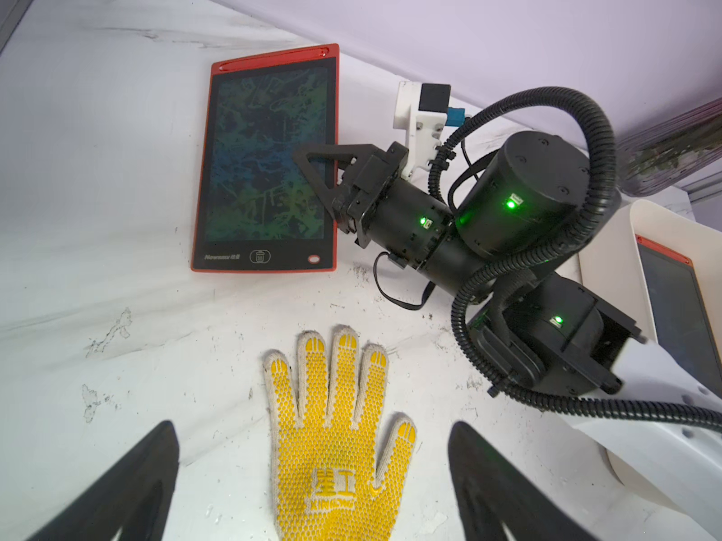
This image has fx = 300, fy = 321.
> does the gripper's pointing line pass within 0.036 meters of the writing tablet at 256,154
no
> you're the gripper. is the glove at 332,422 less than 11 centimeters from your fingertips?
no
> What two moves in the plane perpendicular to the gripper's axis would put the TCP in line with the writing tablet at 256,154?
Left: 6.4 centimeters / up: 4.3 centimeters.
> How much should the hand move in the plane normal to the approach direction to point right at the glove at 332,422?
Right: 1.3 centimeters / down: 16.9 centimeters.
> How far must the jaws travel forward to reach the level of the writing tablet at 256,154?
Approx. 26.2 centimeters.
